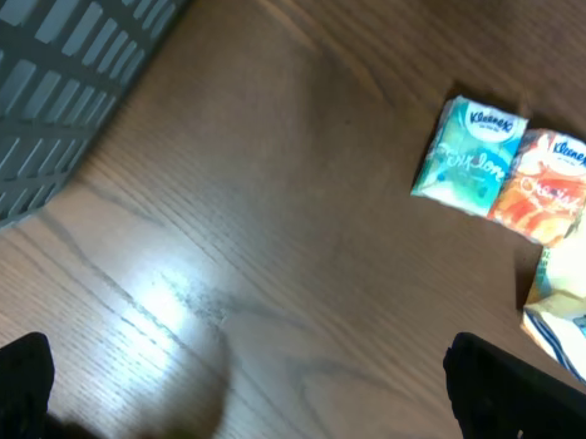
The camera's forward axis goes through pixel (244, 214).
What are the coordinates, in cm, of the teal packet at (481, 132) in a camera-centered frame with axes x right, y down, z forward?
(16.5, -5.7, 28.1)
